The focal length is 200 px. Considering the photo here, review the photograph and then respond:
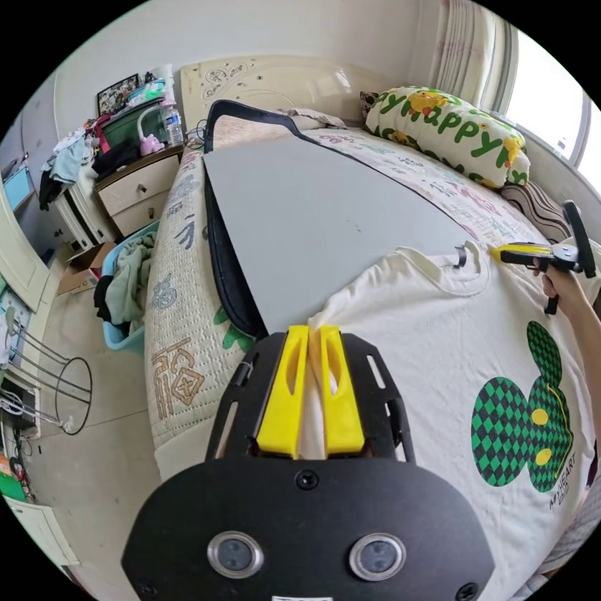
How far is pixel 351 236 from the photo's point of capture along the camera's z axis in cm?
28.1

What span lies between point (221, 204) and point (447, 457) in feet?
1.582

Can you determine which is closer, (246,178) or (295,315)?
(295,315)

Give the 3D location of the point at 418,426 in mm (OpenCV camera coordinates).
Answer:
(98, 103, 128)

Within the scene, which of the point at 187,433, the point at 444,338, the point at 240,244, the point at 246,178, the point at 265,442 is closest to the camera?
the point at 265,442

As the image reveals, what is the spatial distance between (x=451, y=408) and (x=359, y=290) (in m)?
0.149

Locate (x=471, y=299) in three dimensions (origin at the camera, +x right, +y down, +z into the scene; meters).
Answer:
(0.224, -0.007, 0.206)

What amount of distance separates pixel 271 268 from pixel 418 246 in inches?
8.68

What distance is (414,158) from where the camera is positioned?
0.730 m

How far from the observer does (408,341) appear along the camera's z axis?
17.5 cm

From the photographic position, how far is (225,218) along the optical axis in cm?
31.7

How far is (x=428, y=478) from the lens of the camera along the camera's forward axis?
35 millimetres

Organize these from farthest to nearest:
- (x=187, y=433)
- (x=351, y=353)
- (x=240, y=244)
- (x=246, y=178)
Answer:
1. (x=246, y=178)
2. (x=240, y=244)
3. (x=187, y=433)
4. (x=351, y=353)

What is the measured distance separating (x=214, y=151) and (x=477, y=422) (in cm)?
106.6

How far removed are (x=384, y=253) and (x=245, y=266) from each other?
181 millimetres

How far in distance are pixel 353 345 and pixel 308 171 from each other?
50.8 centimetres

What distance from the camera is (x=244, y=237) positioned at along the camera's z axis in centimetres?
28.0

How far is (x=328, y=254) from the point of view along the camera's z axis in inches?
9.98

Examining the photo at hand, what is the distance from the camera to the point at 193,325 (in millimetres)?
215

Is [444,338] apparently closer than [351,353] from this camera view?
No

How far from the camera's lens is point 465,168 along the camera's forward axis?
29.44 inches

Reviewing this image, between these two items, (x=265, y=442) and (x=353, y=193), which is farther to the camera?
(x=353, y=193)

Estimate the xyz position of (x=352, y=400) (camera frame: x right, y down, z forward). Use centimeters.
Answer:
(2.0, 3.9, 7.1)
